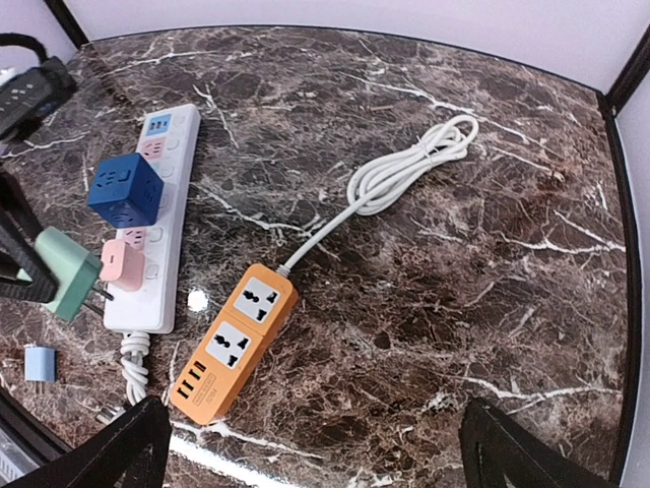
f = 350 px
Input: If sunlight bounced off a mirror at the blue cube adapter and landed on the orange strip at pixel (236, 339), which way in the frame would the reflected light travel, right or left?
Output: right
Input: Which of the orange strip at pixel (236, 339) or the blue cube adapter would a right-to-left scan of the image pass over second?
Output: the blue cube adapter
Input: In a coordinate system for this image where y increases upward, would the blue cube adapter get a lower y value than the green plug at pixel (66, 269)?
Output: no
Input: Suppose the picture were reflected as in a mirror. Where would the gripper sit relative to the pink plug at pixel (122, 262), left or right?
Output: left
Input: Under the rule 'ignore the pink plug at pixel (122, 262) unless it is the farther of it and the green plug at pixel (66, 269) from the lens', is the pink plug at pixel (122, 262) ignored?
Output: no
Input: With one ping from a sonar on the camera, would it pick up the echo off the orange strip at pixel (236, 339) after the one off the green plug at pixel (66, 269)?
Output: yes
